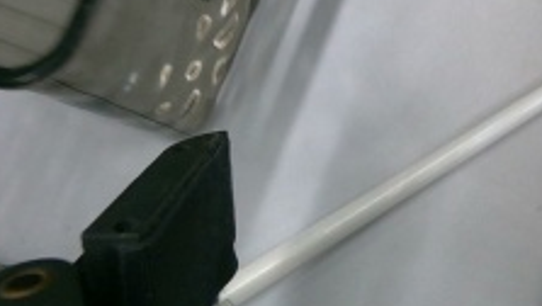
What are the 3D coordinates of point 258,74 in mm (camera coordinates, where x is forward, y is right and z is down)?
(162, -3, -24)

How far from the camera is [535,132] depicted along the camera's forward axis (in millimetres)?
144

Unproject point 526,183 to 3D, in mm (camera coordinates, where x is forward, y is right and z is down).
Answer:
(143, 73, 9)

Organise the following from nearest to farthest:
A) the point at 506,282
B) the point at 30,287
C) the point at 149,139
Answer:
the point at 30,287 → the point at 506,282 → the point at 149,139

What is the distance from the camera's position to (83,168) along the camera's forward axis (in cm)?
16.9

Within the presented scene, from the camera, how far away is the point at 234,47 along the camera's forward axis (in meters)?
0.157

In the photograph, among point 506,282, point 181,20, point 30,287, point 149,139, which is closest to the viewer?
point 30,287

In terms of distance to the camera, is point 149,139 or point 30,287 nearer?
point 30,287

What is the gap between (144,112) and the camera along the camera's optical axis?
0.125 metres

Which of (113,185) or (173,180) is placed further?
(113,185)

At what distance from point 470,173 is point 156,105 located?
8.7cm

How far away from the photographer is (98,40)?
0.094m

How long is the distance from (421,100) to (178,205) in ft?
0.314

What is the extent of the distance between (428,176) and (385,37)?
0.044 meters

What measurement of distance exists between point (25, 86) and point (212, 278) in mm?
42

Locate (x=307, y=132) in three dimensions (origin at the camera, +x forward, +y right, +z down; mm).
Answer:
(157, 11, -6)

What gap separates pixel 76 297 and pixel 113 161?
10.4 cm

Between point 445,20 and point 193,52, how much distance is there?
0.076 meters

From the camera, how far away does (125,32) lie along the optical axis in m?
0.101

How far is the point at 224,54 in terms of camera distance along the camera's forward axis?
152 millimetres

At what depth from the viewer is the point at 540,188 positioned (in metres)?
0.142

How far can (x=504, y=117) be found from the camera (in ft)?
0.478
